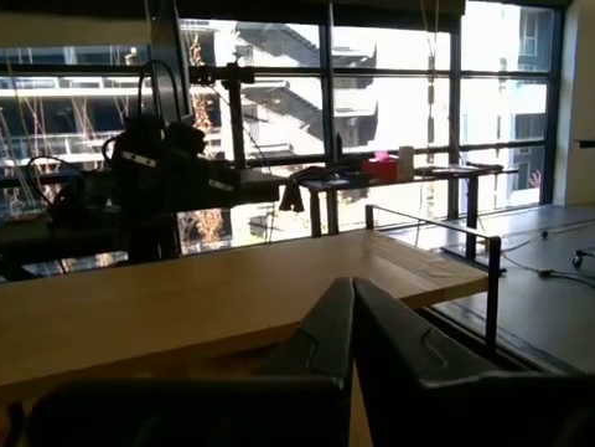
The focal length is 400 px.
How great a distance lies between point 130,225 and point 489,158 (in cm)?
405.3

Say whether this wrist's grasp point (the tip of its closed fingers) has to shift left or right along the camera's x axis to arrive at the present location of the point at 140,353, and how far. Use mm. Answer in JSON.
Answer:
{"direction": "left", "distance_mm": 109}

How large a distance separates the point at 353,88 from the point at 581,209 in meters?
2.74

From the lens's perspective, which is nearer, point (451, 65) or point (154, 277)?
point (154, 277)

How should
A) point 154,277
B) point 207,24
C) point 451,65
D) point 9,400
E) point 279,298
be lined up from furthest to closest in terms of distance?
point 451,65, point 207,24, point 154,277, point 279,298, point 9,400

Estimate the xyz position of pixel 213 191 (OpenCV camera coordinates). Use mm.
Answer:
(-127, -48, 622)

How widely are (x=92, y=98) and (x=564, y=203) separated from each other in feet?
14.97

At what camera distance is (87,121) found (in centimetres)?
310.7

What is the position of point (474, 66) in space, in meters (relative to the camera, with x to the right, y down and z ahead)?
(1.723, -1.528, 3.822)

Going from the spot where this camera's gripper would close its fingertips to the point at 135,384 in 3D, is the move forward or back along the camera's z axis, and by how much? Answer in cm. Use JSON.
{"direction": "back", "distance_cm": 7.3}

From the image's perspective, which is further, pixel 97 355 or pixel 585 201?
pixel 585 201

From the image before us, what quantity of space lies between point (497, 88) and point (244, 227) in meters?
2.89

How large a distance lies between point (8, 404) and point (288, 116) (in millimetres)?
3449

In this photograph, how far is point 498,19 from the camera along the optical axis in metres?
3.79

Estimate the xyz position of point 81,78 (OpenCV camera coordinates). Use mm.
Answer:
(-1601, -1071, 3049)

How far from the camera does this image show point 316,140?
3606 mm

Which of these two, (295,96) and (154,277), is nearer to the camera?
(154,277)

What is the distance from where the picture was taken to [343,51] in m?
3.53

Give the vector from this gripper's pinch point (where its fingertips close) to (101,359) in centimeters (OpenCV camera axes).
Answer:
(-12.9, 6.0, 12.8)

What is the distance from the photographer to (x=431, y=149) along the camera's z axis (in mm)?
3864

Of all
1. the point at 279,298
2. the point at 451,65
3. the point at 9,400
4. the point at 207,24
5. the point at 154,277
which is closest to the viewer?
the point at 9,400

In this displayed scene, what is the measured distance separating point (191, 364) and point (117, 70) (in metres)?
3.35

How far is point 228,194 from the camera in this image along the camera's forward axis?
0.65 m

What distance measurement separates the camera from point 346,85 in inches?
141.31

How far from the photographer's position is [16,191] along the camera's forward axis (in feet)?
10.26

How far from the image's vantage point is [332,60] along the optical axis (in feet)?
11.53

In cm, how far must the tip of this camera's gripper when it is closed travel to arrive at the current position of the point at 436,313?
50.6
